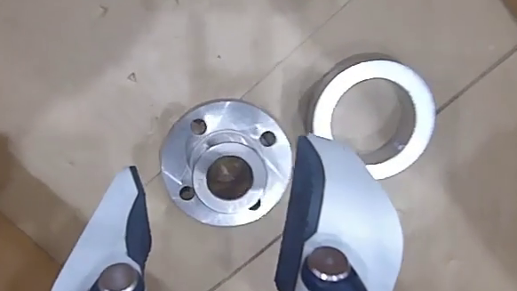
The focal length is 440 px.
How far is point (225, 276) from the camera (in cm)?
21.2
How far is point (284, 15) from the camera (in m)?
0.18
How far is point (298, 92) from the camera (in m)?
0.19
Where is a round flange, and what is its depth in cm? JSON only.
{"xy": [224, 162], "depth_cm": 18.9}
